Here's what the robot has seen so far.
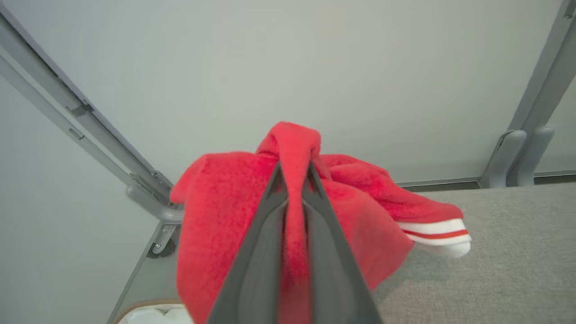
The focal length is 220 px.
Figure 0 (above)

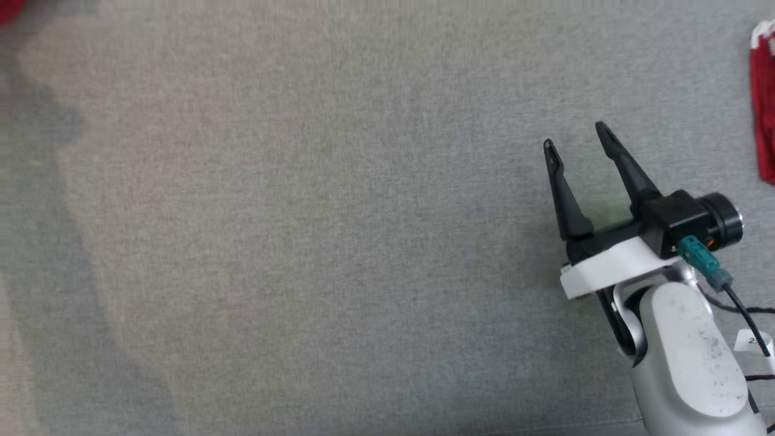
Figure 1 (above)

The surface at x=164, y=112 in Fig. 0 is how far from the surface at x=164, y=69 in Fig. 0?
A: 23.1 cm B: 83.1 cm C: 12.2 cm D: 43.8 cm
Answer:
C: 12.2 cm
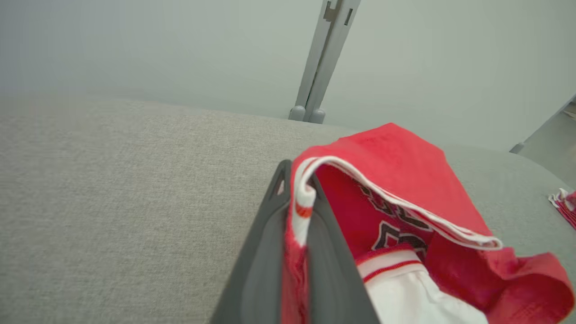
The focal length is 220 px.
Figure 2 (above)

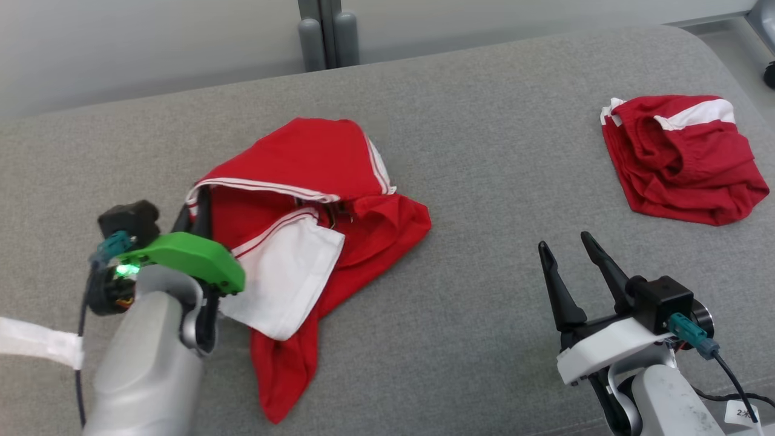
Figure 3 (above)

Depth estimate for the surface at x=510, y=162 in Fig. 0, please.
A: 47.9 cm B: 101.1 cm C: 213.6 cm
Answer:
A: 47.9 cm
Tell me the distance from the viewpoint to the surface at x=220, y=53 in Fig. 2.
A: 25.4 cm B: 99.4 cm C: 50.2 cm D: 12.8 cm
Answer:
C: 50.2 cm
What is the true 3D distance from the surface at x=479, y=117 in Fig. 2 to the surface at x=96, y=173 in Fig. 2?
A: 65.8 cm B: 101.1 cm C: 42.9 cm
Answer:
B: 101.1 cm
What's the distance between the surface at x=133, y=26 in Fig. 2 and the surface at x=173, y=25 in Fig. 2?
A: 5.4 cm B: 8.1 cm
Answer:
B: 8.1 cm
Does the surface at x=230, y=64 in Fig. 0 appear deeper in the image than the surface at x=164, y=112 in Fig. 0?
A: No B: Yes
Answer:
A: No
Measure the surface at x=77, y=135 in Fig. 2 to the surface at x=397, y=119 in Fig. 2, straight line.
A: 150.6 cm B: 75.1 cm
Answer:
B: 75.1 cm
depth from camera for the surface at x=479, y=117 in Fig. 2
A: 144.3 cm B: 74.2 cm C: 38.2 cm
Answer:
B: 74.2 cm
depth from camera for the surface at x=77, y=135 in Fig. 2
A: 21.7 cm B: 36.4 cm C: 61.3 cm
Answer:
A: 21.7 cm
